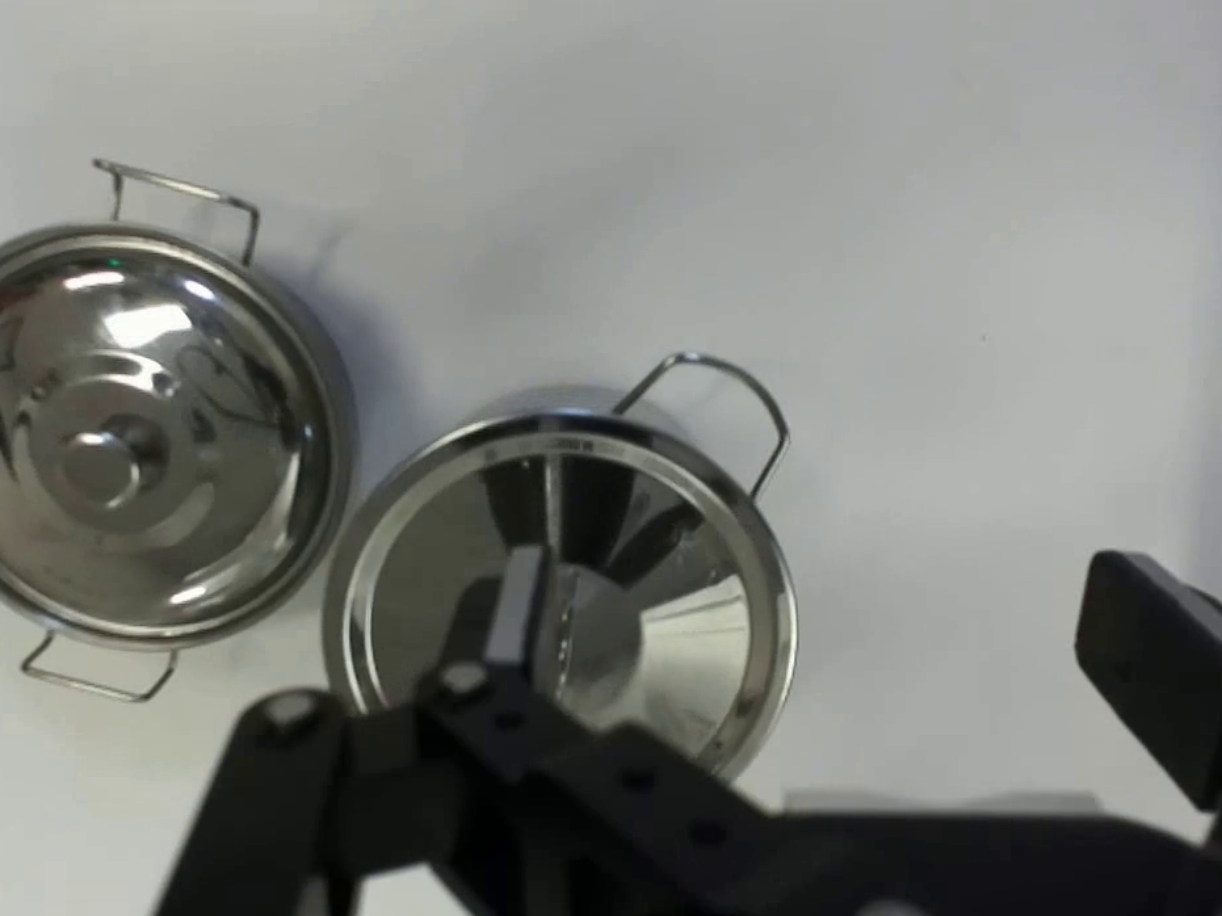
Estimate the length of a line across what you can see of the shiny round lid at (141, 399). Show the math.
Real span: about 9.9 cm
Edges: (38, 616), (212, 253)
Span in pixels = sqrt((212 - 38)^2 + (616 - 253)^2) = 403 px
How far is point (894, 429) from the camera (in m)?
0.26
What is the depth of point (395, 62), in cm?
23.6
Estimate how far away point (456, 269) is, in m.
0.25
